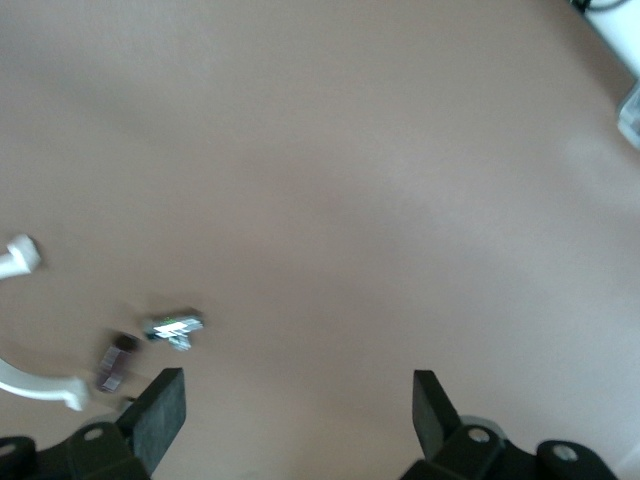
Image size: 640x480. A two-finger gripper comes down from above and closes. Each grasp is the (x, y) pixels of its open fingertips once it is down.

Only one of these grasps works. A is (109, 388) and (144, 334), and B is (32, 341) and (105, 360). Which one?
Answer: A

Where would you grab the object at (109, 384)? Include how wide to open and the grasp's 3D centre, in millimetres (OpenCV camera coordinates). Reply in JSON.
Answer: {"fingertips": [[96, 350], [142, 367]], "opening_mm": 52, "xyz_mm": [-231, 131, 437]}

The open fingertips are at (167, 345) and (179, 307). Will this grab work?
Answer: Yes

